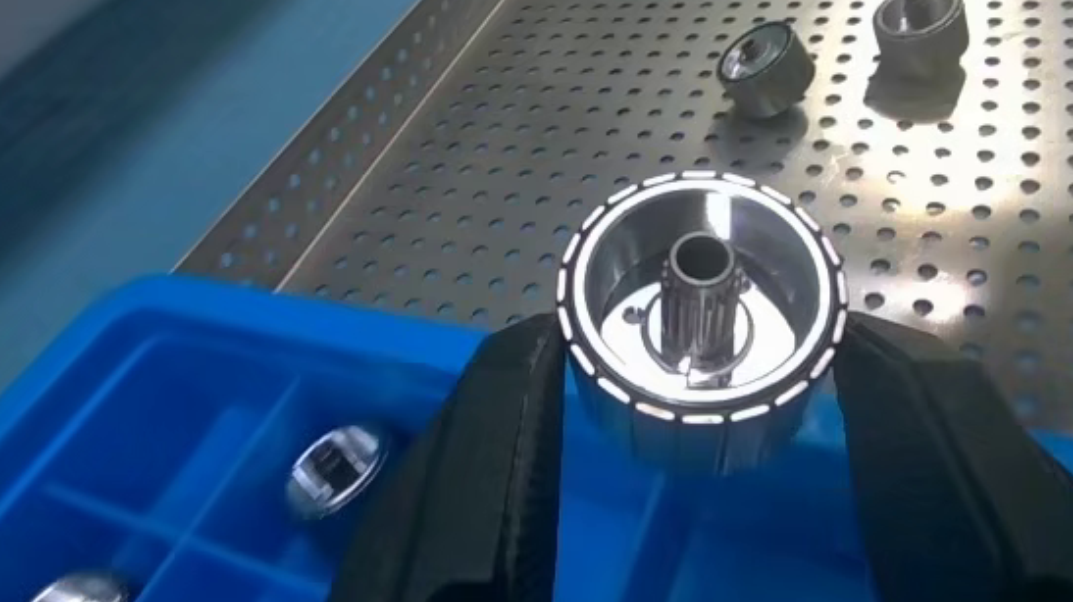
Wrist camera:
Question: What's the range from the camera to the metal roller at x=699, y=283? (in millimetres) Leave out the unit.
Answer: 95

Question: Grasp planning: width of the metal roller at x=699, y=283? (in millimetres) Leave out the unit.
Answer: 37

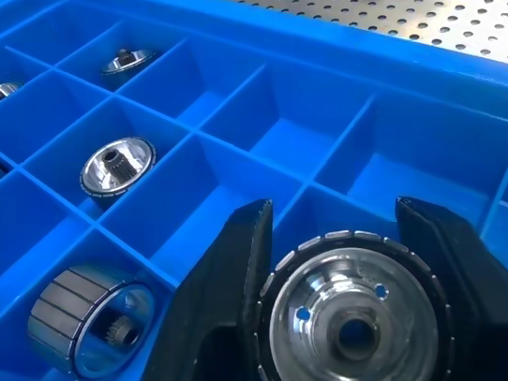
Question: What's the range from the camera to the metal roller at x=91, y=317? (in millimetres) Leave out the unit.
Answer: 117

